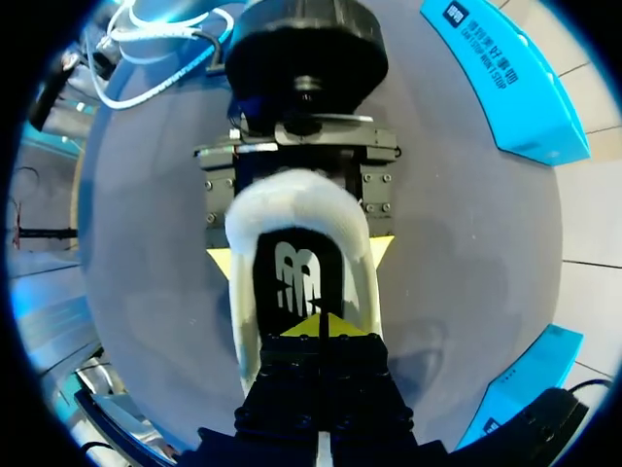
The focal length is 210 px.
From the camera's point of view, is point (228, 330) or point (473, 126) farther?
point (473, 126)

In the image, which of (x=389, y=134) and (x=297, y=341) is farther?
(x=389, y=134)

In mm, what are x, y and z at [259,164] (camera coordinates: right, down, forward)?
(-57, -64, 162)

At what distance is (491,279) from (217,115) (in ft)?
1.213

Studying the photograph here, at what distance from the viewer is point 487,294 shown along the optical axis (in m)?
0.197

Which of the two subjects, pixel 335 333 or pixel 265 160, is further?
pixel 265 160

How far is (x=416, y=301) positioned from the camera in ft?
0.601

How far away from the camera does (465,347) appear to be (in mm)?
197

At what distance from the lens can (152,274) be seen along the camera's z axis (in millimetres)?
151

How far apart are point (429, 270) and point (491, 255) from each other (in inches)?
4.25

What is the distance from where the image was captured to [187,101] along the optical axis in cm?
14.9

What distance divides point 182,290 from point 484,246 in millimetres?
334

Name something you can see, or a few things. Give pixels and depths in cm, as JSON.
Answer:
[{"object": "black insole", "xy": [297, 271], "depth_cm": 12.9}]

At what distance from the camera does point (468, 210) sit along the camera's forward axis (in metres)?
0.189

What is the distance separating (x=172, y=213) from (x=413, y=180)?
233 mm

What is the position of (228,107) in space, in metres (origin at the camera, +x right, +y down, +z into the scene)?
(-0.096, -0.131, 0.156)

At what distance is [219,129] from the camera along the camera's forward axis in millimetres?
156

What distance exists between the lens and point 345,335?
89 mm
